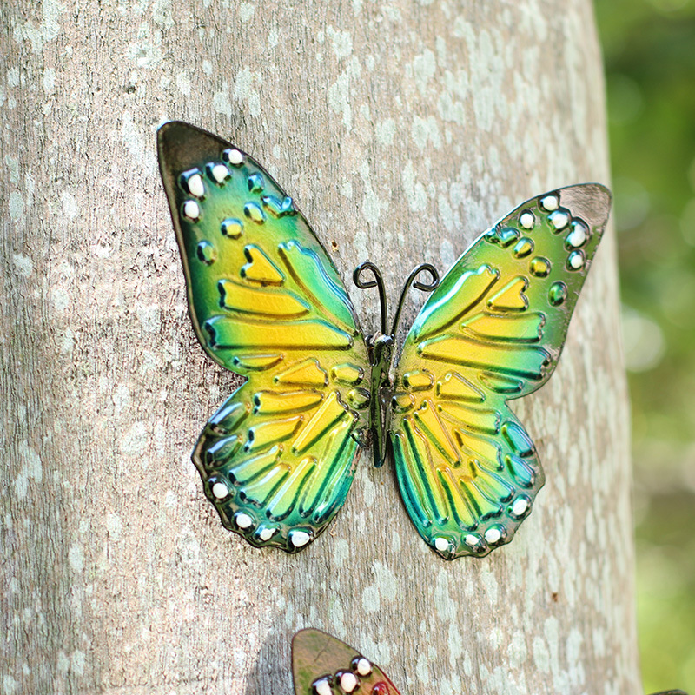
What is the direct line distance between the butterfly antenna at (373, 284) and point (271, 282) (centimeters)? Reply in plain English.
The butterfly antenna at (373, 284) and point (271, 282) are 5.7 cm apart.
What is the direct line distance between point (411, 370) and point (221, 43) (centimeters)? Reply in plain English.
Point (411, 370) and point (221, 43) are 19.7 cm apart.
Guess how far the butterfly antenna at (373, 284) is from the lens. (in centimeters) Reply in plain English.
The depth of the butterfly antenna at (373, 284) is 57.3 cm.
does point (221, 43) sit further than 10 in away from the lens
yes
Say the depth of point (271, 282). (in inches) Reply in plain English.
The estimated depth of point (271, 282) from the camera is 21.5 in.
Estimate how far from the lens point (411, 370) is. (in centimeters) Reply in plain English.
In this image, the depth of point (411, 370) is roughly 57.8 cm.
